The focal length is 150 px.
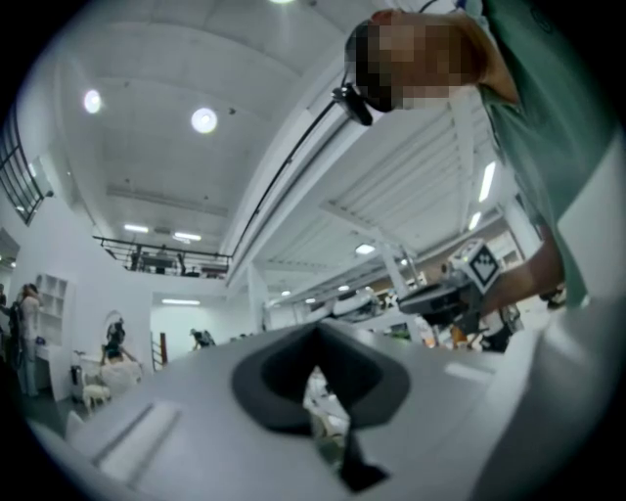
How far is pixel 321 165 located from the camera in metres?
1.23

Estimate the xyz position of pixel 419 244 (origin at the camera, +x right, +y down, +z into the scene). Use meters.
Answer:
(3.195, -0.207, 4.031)

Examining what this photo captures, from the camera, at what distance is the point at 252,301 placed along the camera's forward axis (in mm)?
2060

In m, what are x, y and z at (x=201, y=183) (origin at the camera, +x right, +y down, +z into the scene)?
(-3.586, -2.118, 3.695)

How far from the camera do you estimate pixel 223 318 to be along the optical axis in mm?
4184

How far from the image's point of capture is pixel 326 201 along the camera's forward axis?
1858 millimetres

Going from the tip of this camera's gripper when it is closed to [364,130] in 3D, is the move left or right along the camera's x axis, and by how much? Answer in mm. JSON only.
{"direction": "right", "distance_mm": 362}

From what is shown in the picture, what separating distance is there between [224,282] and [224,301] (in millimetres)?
1068

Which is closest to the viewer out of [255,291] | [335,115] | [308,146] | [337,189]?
[335,115]

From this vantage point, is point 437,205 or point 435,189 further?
point 437,205

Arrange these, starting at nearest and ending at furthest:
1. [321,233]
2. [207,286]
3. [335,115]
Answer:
1. [335,115]
2. [321,233]
3. [207,286]

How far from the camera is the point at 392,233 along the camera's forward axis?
3.10 m

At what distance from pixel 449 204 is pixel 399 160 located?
78.16 inches

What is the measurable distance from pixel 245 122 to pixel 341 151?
3.34 metres

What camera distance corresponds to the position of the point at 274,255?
2976 mm

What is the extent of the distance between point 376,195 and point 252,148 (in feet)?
11.38

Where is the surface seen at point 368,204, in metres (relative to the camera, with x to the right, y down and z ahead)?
(0.790, -0.698, 2.112)

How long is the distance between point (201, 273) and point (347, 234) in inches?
172.07

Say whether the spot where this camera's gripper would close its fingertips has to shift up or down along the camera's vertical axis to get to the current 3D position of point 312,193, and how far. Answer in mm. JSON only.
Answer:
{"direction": "up", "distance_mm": 619}

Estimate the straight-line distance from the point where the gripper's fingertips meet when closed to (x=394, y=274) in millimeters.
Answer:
801

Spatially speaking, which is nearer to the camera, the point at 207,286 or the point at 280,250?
the point at 280,250

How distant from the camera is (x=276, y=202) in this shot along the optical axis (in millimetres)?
1702

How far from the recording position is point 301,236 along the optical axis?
252.8 cm

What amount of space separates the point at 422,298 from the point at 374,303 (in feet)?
3.11

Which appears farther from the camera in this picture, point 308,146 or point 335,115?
point 308,146

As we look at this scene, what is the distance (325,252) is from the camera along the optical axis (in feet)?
10.91

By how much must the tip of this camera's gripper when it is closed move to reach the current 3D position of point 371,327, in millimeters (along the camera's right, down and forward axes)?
(331, 421, 709)
